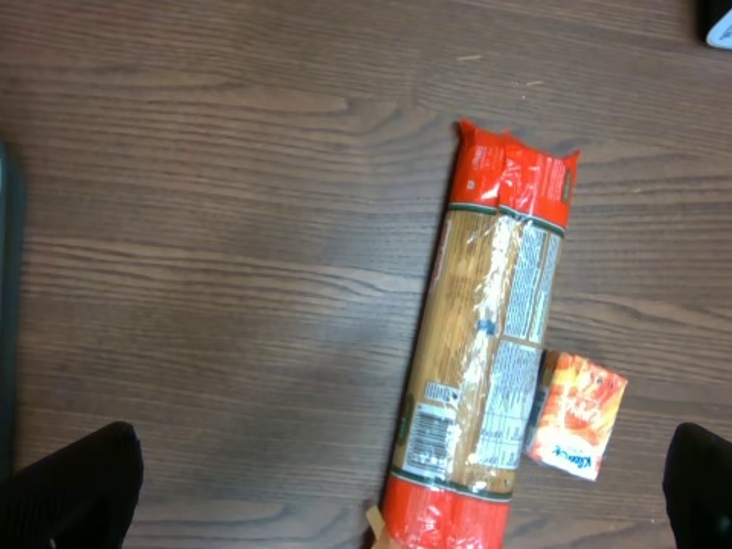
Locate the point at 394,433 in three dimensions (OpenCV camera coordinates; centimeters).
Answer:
(2.0, 11.1, 34.2)

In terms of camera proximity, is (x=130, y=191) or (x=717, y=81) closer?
(x=130, y=191)

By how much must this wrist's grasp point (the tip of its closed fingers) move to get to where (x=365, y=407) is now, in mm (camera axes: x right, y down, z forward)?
(-5, 58, 248)

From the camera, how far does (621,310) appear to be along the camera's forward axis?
0.359 m

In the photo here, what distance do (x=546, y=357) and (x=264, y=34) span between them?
12.09 inches

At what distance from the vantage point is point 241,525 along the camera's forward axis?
0.333 m

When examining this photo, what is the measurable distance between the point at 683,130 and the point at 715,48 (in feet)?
0.256

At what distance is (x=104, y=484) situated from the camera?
8.5 cm

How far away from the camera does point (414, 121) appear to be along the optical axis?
0.362 m

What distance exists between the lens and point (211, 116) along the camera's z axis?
1.161ft

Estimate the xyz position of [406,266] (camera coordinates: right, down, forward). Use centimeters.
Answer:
(2.9, -0.6, 35.3)

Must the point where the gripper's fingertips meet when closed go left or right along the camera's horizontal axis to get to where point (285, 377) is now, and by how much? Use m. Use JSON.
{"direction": "left", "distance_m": 0.059}

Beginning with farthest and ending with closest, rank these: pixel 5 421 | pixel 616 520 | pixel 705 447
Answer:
pixel 616 520 > pixel 5 421 > pixel 705 447

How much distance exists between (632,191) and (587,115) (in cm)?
6.8

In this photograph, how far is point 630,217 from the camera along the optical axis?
1.199ft

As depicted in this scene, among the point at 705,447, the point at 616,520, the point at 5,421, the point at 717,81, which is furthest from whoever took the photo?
the point at 717,81

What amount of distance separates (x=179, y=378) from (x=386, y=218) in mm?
178

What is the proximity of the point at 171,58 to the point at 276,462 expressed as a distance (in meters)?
0.290

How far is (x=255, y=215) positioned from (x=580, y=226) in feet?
0.780

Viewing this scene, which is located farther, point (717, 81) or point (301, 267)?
point (717, 81)

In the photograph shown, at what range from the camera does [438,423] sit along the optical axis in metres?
0.314

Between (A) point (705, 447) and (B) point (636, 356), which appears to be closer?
(A) point (705, 447)

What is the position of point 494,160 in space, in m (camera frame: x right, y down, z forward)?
(0.087, -0.077, 0.330)

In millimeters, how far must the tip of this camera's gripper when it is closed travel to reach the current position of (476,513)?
250

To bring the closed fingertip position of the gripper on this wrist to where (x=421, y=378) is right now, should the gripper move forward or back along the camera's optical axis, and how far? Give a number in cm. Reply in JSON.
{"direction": "forward", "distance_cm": 23.0}

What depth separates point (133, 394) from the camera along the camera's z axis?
0.336 metres

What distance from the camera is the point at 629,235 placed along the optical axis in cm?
36.4
